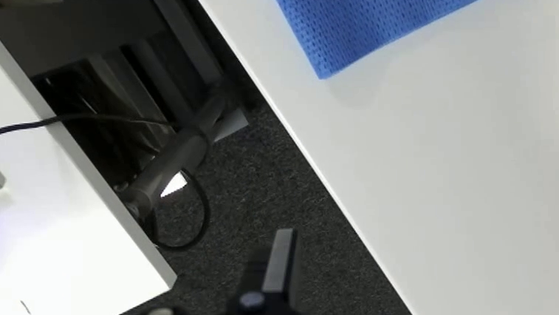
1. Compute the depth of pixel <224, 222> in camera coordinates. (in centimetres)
129.8
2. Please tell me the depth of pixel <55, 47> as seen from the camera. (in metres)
0.743
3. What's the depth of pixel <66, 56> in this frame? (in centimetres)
76.1
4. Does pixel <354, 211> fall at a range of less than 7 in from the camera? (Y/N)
N
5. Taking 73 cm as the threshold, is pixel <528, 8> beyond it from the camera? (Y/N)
N
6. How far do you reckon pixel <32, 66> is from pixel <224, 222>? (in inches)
27.2
